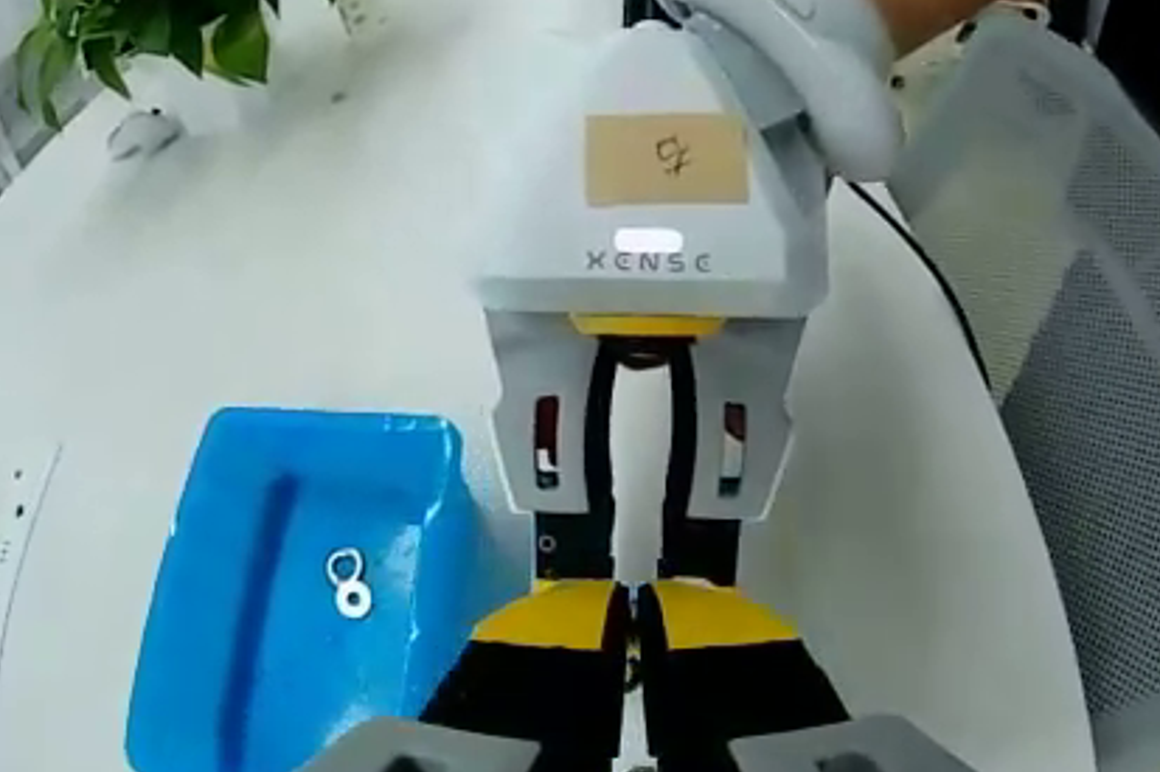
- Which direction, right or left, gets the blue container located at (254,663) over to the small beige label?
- Right.
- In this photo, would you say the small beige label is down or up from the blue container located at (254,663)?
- Up.
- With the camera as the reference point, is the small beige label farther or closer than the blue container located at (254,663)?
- Closer.
